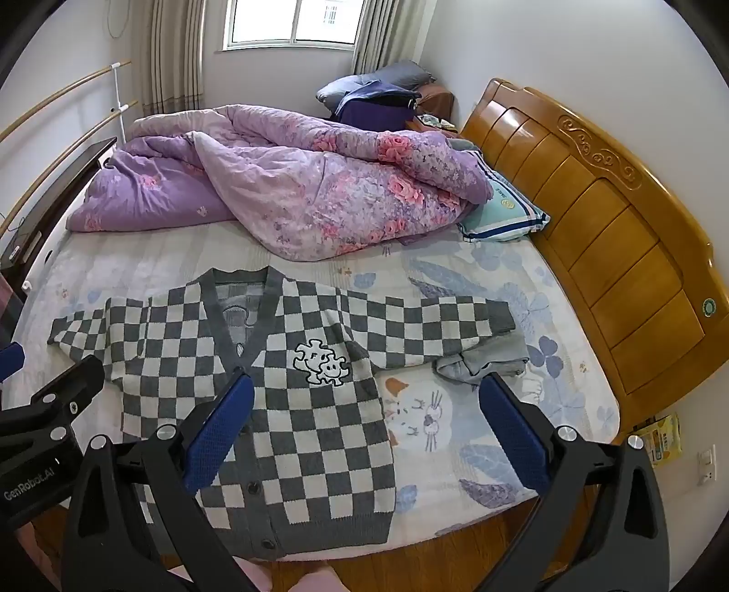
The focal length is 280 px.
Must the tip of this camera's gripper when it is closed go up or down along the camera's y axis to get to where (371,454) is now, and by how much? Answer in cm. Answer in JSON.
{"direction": "down", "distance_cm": 27.8}

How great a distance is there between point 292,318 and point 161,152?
99.9 centimetres

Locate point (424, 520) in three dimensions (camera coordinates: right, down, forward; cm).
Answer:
(12.4, 46.3, 43.2)

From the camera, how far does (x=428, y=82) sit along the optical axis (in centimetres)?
195.6

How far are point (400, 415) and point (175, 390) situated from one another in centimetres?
49.9

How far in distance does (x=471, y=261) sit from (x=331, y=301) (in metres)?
0.522

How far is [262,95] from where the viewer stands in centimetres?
233.7

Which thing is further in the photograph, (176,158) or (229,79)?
(229,79)

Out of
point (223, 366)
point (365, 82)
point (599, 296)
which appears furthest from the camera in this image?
point (365, 82)

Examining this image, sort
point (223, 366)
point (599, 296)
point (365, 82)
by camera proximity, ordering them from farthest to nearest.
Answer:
1. point (365, 82)
2. point (599, 296)
3. point (223, 366)

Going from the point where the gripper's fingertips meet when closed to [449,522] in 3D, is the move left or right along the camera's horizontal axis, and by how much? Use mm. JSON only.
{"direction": "right", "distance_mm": 182}

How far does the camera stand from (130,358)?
48.0 centimetres

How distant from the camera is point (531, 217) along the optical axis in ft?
3.274

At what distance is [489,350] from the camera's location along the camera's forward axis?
0.651m

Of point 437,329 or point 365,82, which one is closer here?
point 437,329

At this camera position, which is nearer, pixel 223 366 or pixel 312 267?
pixel 223 366

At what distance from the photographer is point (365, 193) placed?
807 millimetres

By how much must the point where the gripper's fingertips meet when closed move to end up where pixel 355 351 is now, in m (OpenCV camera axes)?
(-0.021, 0.086, 0.486)

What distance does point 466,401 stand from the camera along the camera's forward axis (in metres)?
0.614

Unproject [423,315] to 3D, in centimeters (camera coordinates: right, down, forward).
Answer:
(15.3, 5.0, 71.5)

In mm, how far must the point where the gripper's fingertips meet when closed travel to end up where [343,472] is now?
453

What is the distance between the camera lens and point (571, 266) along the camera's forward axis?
0.875m

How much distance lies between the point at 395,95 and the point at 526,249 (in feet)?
5.192

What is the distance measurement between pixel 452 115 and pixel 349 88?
90.5 cm

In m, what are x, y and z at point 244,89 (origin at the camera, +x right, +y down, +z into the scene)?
(-1.287, -2.231, 2.212)

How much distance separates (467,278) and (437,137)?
0.491 metres

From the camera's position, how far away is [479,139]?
1369 mm
